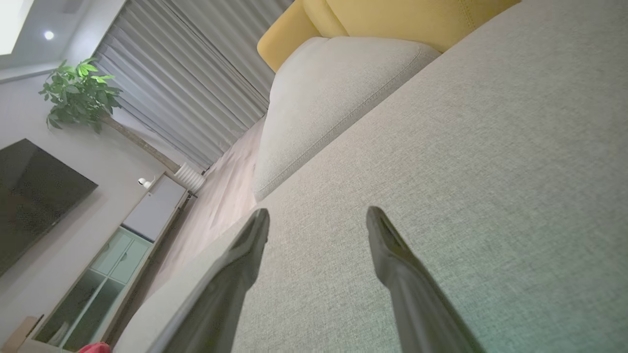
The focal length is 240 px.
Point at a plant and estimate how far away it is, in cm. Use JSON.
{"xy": [79, 93], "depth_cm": 248.0}
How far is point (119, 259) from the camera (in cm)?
192.7
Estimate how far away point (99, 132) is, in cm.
283.3
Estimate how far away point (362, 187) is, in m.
0.244
